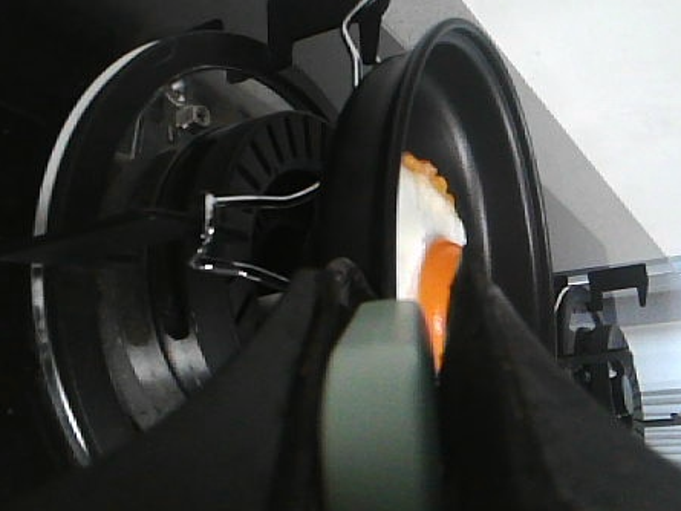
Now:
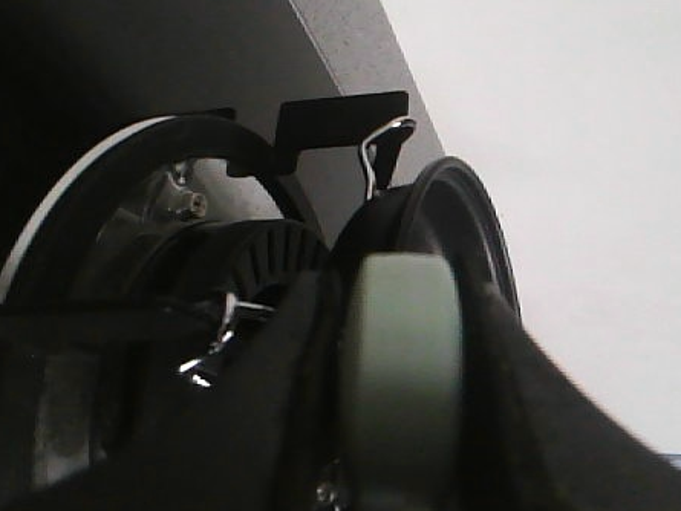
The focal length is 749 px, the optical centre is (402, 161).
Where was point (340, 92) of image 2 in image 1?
out of view
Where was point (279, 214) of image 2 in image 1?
[284, 106]
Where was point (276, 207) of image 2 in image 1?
[281, 99]
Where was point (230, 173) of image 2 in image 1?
[229, 80]
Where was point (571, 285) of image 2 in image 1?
[626, 103]
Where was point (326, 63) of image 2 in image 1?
out of view
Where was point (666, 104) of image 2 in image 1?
out of view
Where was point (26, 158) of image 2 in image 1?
[32, 111]
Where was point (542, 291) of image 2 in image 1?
[599, 116]
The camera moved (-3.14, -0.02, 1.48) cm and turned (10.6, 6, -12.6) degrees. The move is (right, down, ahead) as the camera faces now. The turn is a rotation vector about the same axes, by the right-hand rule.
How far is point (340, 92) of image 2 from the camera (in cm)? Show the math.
In image 1: out of view, so can't triangulate
Depth by eye: about 39.1 cm
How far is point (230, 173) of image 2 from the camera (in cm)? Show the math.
In image 1: (229, 80)
Lens distortion: small
Corrected for the turn = (229, 80) rotated by (-10.6, -6, 12.6) degrees = (153, 172)
Shift in x = 153 - 230 = -77 px
Pixels from centre = 153 - 402 = -249 px
Depth = (focal length * move right - pixels from centre * move ahead) / shift = (749 * (-3.14) - (-249) * 1.48) / (-77) = (-2351.86 - (-368.52)) / (-77) = -1983.34 / (-77) = 25.8 cm
